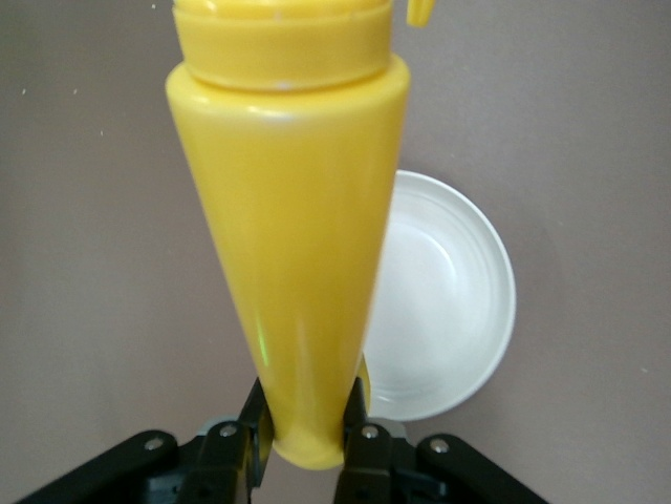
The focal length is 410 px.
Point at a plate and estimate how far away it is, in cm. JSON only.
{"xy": [444, 301], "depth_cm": 32.7}
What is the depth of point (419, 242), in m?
0.332
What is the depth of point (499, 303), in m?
0.303
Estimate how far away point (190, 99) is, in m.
0.065
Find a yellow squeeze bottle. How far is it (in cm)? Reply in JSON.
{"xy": [287, 89], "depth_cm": 6.2}
